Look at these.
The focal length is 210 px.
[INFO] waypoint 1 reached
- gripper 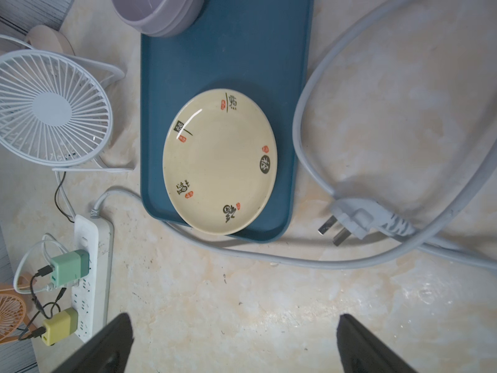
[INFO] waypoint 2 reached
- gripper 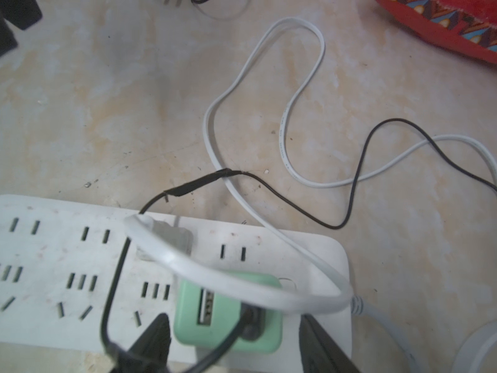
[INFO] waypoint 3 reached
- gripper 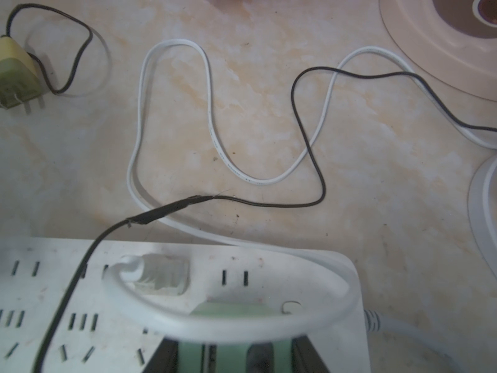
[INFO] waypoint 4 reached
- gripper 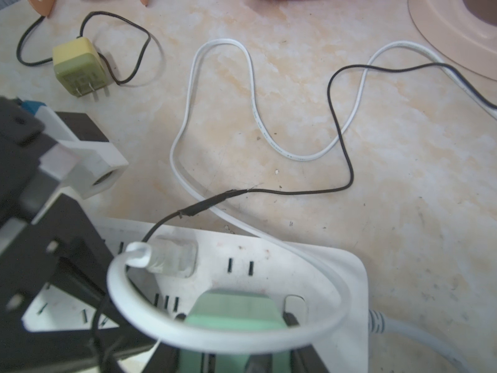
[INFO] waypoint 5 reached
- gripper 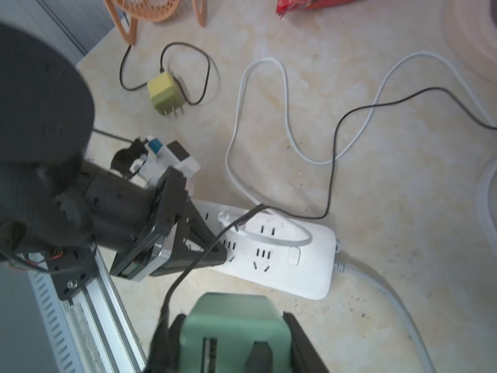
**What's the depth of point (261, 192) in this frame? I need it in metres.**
0.272

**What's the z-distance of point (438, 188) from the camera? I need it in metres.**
0.236

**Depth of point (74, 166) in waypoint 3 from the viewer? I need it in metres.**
0.162

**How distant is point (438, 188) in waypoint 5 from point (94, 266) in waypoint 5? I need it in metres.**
0.434

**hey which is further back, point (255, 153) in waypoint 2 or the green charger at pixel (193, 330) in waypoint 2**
point (255, 153) in waypoint 2

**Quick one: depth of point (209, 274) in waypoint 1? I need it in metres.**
0.267

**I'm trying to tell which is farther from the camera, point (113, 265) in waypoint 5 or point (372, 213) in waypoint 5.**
point (372, 213) in waypoint 5

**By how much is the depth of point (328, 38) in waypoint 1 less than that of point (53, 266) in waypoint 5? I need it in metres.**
0.085

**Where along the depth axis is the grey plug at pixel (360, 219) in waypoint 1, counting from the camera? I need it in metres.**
0.165

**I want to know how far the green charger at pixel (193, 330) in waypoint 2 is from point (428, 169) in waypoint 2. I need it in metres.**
0.218

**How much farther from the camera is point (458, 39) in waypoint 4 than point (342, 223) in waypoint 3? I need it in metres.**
0.067

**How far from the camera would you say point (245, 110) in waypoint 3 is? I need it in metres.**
0.185

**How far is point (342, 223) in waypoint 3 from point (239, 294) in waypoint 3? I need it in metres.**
0.091

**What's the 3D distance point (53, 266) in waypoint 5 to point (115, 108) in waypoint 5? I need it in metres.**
0.245

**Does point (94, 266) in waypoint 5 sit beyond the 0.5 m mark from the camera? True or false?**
false

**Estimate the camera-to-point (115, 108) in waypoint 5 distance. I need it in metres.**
0.344

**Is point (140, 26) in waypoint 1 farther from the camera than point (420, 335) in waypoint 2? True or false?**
true

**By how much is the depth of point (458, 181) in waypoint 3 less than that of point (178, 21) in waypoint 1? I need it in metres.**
0.048

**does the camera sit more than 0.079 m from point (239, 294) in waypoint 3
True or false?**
true

